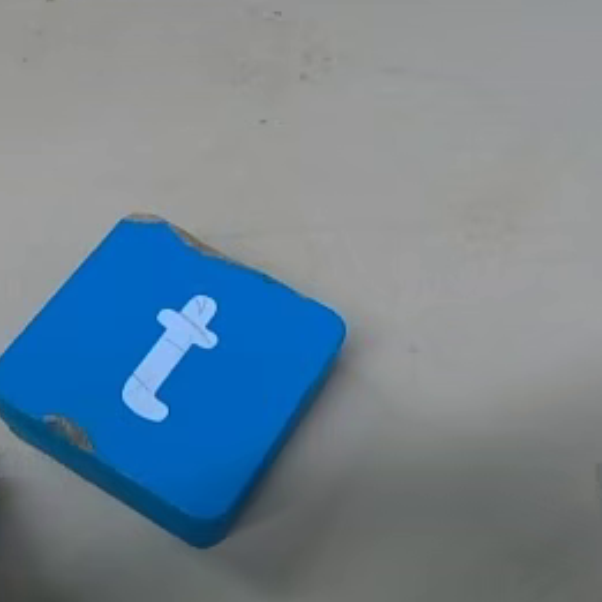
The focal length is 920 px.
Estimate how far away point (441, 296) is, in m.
0.121
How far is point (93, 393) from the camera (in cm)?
10.0
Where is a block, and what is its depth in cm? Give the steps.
Location: (169, 374)
Edge pixels: (53, 297), (284, 441)
Apparent size = sqrt((284 - 53)^2 + (441 - 297)^2) = 272 px
True size ≈ 3.1 cm
Depth = focal length * true size / apparent size = 920 * 3.1 / 272 = 10.5 cm
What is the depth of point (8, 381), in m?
0.100
